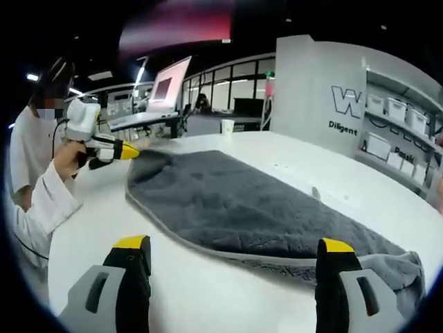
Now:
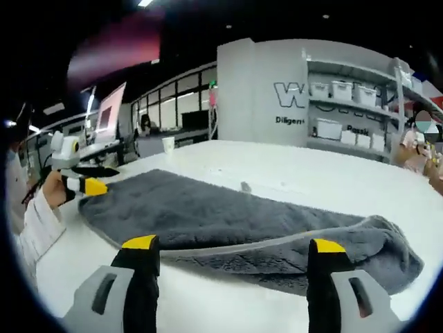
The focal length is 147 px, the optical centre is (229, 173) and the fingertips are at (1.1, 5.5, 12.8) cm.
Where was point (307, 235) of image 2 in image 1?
[369, 258]
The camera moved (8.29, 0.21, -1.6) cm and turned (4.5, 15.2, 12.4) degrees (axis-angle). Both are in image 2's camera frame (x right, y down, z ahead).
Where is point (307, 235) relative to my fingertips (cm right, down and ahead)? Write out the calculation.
Match in image 1: (369, 258)
Lens distortion: too large to triangulate
Estimated depth: about 14.1 cm
Right of the camera: about 9.0 cm
Down from the camera: about 7.2 cm
From the fingertips = (right, down, depth) - fingertips = (9.0, 7.2, 14.1) - (1.1, 5.5, 12.8) = (7.9, 1.7, 1.3) cm
Between the fingers? no
